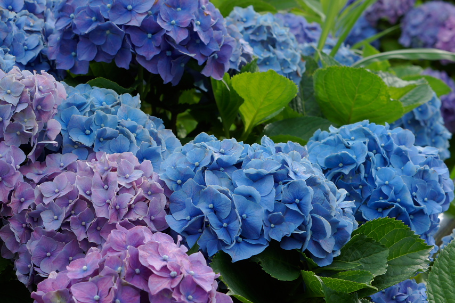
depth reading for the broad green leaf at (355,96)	701 millimetres
